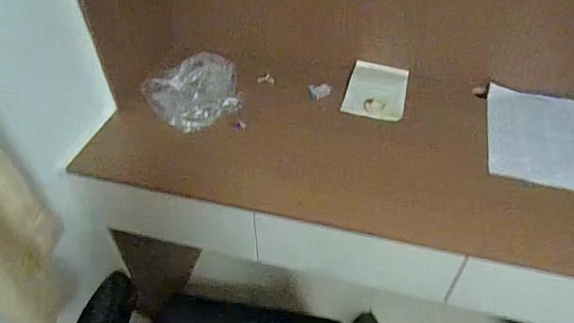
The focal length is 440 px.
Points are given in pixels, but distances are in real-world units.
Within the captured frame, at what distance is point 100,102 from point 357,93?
0.564 m

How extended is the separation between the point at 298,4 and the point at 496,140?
1.862 feet

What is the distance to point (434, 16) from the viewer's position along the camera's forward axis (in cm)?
103.4

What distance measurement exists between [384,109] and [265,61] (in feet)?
1.147

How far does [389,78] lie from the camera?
102.2cm

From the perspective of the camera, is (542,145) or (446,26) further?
(446,26)

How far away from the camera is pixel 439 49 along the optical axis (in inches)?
41.30

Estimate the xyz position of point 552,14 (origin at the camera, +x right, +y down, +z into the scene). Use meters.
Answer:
(0.583, -0.324, 0.957)

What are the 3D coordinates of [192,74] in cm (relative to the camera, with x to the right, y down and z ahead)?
(-21.9, -20.3, 100.8)

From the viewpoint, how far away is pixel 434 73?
1.060 m

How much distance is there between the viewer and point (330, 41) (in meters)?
1.111

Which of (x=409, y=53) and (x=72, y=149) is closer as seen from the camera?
(x=72, y=149)

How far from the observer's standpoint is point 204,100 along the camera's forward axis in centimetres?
94.1

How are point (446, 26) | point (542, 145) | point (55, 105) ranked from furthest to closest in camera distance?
point (446, 26)
point (542, 145)
point (55, 105)

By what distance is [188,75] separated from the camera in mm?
1003

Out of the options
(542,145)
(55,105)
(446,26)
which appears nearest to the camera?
(55,105)

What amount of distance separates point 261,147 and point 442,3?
54.9cm

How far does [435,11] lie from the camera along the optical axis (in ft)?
3.395

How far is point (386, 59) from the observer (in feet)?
3.548

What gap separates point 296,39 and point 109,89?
0.473m

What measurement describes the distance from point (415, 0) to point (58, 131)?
32.89 inches

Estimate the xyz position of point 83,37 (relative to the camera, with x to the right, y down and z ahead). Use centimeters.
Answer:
(-40.4, -24.7, 86.6)

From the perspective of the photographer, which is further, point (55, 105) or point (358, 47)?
point (358, 47)
